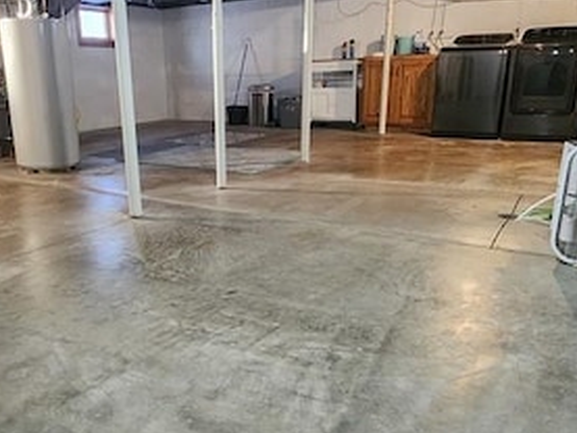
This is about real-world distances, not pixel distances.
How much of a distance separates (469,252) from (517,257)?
24 centimetres

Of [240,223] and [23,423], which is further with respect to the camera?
[240,223]

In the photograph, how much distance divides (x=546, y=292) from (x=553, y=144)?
18.5ft

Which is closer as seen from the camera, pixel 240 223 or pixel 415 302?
pixel 415 302

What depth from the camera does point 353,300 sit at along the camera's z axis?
8.12ft

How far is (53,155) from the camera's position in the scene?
546 centimetres

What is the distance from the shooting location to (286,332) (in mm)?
2144

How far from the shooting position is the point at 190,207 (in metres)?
4.15

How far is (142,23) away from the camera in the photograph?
35.9ft

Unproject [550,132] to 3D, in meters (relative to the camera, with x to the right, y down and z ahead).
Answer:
(3.37, -1.07, 7.64)

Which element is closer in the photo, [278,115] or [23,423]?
[23,423]

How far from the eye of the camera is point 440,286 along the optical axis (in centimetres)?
266

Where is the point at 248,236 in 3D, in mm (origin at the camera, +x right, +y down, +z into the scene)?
(-285, 139, 3413)

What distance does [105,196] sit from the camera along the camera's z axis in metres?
4.50

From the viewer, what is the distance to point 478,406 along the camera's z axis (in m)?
1.70

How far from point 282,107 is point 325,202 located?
569 centimetres

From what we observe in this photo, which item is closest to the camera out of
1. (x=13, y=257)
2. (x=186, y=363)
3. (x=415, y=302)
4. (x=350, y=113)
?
(x=186, y=363)

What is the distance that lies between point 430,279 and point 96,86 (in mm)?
8687

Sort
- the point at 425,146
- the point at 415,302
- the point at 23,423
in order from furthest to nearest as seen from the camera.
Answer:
1. the point at 425,146
2. the point at 415,302
3. the point at 23,423

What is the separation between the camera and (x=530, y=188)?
4.86 meters

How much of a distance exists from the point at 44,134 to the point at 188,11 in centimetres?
683

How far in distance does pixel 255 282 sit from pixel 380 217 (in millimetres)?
1516

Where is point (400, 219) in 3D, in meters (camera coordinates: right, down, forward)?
(0.75, 0.04, 3.86)
